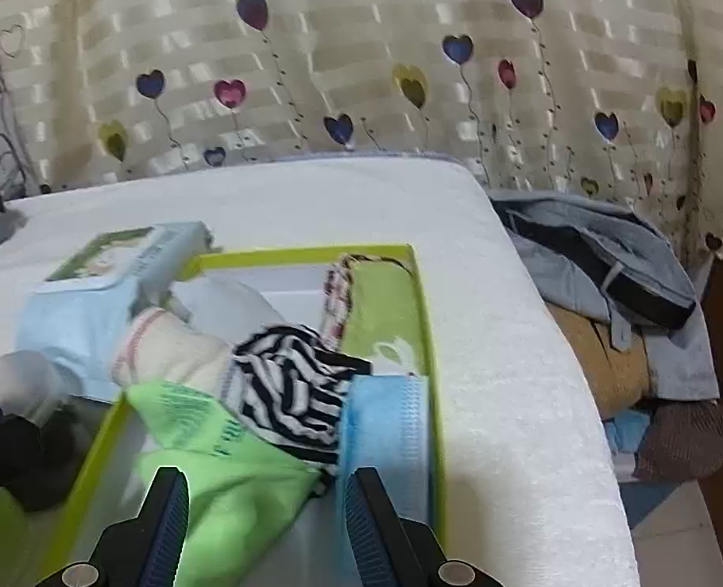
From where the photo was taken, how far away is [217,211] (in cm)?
47.8

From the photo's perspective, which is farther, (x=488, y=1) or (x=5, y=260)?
(x=488, y=1)

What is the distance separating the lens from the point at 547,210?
0.666 meters

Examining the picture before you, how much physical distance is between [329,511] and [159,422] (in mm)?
84

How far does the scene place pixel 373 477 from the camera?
0.111 metres

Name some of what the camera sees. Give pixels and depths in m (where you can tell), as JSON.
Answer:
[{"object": "blue masks", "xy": [386, 428], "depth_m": 0.179}, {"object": "box", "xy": [433, 372]}, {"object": "green cloth", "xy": [234, 501], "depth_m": 0.171}]

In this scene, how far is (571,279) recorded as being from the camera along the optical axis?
612 millimetres

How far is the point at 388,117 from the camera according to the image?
743 millimetres

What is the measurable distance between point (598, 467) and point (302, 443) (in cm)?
14.9

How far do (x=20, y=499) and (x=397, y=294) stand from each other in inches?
9.19

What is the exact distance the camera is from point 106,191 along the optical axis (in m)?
0.577

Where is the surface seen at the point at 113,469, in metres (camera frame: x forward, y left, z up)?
(0.200, 0.117, -0.083)

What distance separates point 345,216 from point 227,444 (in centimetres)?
30.1

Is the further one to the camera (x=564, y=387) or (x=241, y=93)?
(x=241, y=93)

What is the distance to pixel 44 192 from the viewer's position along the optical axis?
0.650 meters

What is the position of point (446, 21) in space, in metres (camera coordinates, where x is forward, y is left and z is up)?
(0.640, -0.144, 0.402)

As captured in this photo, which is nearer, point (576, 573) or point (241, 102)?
point (576, 573)

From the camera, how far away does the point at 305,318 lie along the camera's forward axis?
0.319 metres
